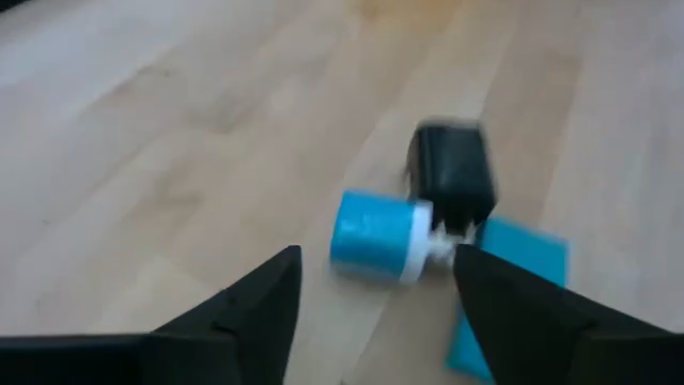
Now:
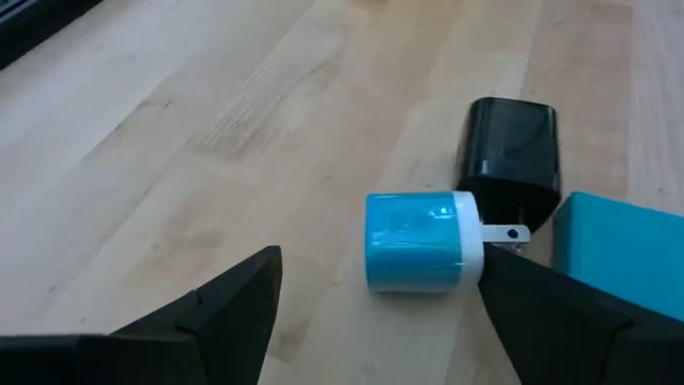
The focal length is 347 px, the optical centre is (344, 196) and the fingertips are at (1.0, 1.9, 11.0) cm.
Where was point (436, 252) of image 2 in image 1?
[390, 248]
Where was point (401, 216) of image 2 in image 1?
[369, 215]
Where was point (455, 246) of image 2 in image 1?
[405, 245]
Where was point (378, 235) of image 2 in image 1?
[348, 227]
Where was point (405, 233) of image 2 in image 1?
[369, 230]
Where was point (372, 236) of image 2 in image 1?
[341, 227]
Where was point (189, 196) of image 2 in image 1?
[179, 158]
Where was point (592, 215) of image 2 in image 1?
[501, 237]
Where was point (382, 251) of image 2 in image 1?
[348, 241]
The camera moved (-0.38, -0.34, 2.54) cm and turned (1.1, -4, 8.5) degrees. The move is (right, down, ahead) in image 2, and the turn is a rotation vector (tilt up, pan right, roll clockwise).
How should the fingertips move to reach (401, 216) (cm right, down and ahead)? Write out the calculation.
Same point in image 1: (369, 215)
Lens distortion: small
Without the rotation = (369, 215) rotated by (-1.1, 4, -8.5) degrees = (397, 216)
Disparity in x = 397 - 401 = -4 px, too small to triangulate
Estimated depth ≈ 10.9 cm
Right of the camera = (x - centre x) × depth / focal length = (401 - 344) × 10.9 / 347 = 1.8 cm
Down from the camera = (y - centre y) × depth / focal length = (216 - 196) × 10.9 / 347 = 0.6 cm
Offset = (right, down, depth) - fingertips = (1.8, 0.6, 10.9) - (1.0, 1.9, 11.0) = (0.8, -1.3, -0.1) cm
Would closing now pinch that exact spot? maybe
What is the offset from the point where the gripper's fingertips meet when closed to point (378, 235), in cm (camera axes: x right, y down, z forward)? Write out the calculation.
Same point in image 1: (348, 227)
Lens distortion: small
Without the rotation = (348, 227) rotated by (-1.1, 4, -8.5) degrees = (377, 231)
Disparity in y = 231 - 235 = -4 px, too small to triangulate
Estimated depth ≈ 10.7 cm
Right of the camera = (x - centre x) × depth / focal length = (378 - 344) × 10.7 / 347 = 1.0 cm
Down from the camera = (y - centre y) × depth / focal length = (235 - 196) × 10.7 / 347 = 1.2 cm
Offset = (right, down, depth) - fingertips = (1.0, 1.2, 10.7) - (1.0, 1.9, 11.0) = (0.0, -0.7, -0.3) cm
Would closing now pinch that exact spot? yes
